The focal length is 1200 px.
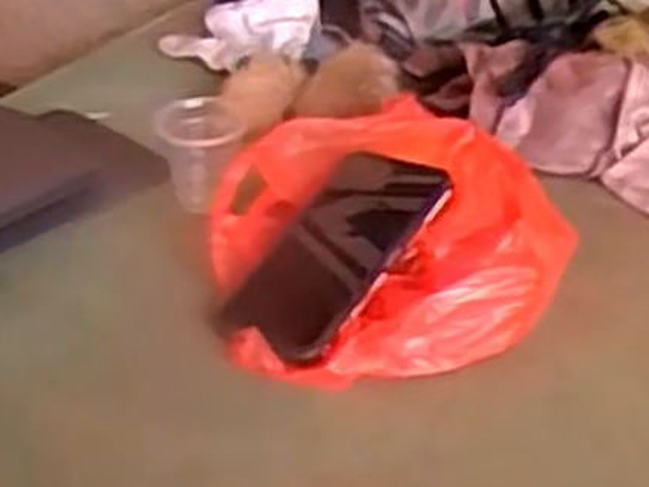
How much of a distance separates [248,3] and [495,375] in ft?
1.48

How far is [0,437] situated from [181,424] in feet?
0.32

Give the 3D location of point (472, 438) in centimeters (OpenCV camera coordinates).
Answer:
(7.7, 10.1, 65.4)

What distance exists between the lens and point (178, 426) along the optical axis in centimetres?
66.2

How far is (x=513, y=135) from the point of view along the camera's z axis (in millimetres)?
862

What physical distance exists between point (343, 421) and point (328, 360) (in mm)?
34

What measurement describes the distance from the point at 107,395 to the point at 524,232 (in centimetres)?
25.0

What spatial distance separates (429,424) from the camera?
0.67 m

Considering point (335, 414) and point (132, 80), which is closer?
point (335, 414)

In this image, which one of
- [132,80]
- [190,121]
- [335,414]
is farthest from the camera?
[132,80]

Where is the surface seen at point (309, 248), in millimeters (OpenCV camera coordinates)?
(-10, 3, 794)

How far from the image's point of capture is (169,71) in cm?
100.5

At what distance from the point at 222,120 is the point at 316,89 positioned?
10.3cm

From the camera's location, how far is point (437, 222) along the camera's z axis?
2.473ft

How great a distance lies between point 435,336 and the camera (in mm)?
686

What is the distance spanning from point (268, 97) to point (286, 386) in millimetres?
308

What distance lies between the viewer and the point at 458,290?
26.80 inches

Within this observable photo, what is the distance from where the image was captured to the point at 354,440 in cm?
65.8

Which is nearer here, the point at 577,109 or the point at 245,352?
the point at 245,352

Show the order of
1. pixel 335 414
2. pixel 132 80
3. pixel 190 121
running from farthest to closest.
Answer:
pixel 132 80 → pixel 190 121 → pixel 335 414

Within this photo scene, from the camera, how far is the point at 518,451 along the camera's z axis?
645mm

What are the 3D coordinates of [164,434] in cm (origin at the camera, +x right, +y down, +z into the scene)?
(-8.7, 10.2, 65.8)
